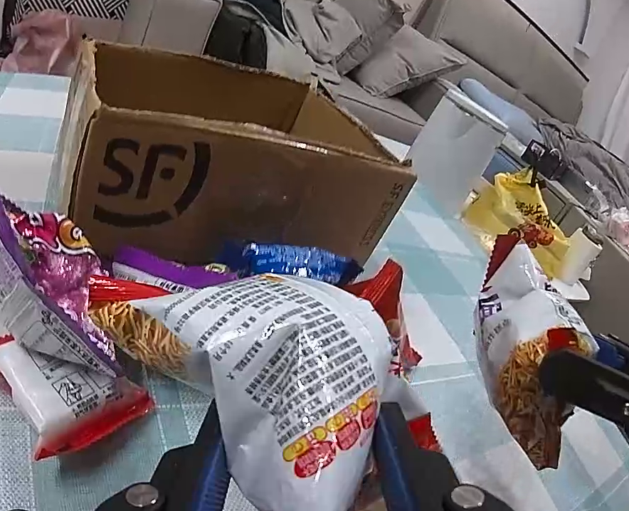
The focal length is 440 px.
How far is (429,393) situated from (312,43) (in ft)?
5.672

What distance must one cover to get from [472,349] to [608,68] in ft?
14.822

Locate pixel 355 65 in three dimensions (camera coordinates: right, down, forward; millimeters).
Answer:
(194, -904, 1933)

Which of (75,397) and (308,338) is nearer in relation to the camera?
(308,338)

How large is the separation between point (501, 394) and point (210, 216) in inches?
8.25

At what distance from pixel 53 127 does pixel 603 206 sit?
170.2cm

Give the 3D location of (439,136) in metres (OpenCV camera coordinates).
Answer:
(0.280, -0.272, 0.938)

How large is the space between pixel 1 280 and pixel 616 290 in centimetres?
156.2

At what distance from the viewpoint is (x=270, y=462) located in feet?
0.324

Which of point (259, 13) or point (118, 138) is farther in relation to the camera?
point (259, 13)

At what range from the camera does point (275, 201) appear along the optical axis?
0.983 ft

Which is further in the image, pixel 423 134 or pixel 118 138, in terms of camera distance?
pixel 423 134

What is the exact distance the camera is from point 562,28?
3083mm

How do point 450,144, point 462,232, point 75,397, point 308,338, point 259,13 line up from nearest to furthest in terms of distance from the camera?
point 308,338, point 75,397, point 462,232, point 450,144, point 259,13

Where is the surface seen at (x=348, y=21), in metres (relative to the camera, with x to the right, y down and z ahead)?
(0.157, -1.071, 1.795)

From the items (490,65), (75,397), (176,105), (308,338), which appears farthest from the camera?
(490,65)

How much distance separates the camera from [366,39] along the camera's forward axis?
1.853 meters

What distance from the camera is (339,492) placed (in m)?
0.099

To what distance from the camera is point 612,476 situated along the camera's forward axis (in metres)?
0.362

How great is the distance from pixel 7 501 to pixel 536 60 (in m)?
3.977

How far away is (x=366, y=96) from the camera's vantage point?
75.74 inches

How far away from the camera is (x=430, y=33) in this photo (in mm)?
2389

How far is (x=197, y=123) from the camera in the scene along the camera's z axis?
238 millimetres
